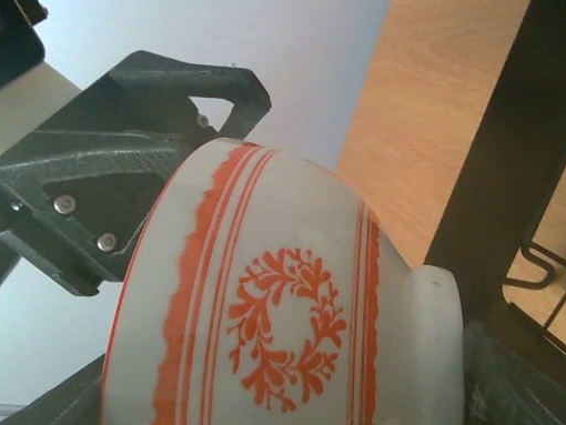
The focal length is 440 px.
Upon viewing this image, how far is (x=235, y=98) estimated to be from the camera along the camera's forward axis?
0.168 meters

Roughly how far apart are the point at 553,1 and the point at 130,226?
199 mm

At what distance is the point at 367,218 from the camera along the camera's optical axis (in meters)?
0.094

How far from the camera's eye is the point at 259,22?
0.546 meters

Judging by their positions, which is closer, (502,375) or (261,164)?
(502,375)

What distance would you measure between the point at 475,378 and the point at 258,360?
41 millimetres

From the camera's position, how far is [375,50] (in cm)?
52.8

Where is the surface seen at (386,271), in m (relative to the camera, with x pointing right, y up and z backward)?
(0.021, -0.012, -0.087)

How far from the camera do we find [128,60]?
0.631 ft

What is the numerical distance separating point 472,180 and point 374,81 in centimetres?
34.3

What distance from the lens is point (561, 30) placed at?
17.8cm

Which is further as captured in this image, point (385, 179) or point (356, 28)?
point (356, 28)

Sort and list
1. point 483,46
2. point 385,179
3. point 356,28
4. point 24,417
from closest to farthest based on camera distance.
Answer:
point 24,417
point 483,46
point 385,179
point 356,28

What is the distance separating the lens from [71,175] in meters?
0.154

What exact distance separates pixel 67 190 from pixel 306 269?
0.403 ft

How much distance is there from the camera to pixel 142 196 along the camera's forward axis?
0.603 ft

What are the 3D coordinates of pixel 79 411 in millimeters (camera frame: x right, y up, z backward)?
(-30, -29, -66)

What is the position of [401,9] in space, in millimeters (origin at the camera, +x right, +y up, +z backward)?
(133, 229, -477)

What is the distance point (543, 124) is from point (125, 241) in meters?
0.191

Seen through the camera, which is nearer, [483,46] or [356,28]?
[483,46]

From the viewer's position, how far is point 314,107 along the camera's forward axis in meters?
0.597

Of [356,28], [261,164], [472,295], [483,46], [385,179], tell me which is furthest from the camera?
[356,28]

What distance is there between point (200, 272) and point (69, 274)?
14.2cm
